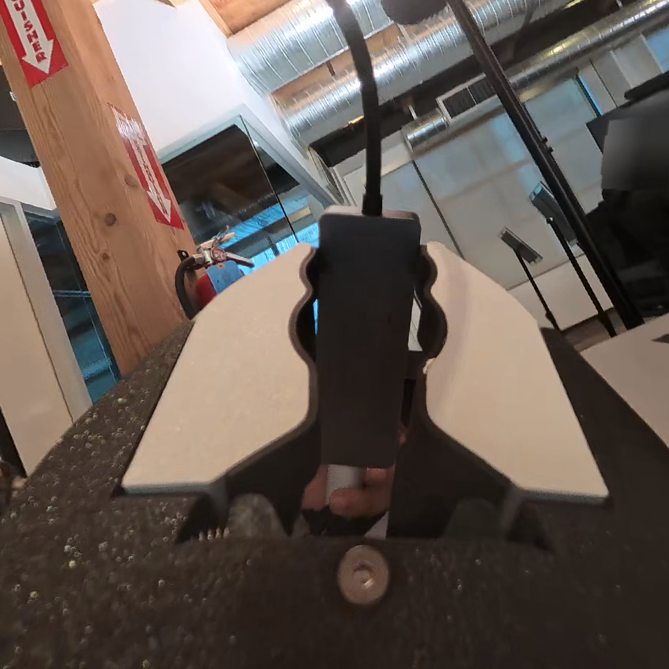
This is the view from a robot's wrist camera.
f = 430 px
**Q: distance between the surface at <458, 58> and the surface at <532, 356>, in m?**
About 3.971 metres.

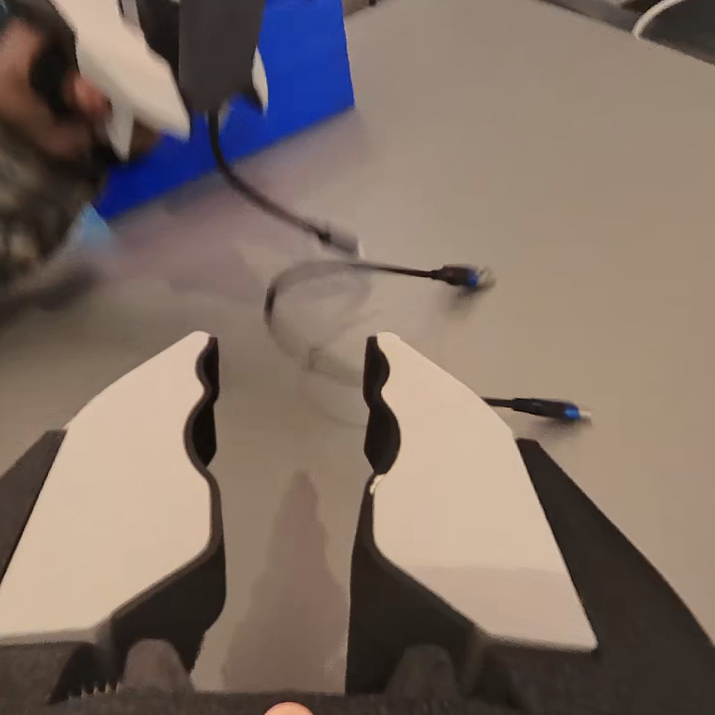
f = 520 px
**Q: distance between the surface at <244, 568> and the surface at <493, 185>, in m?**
About 0.285 metres.

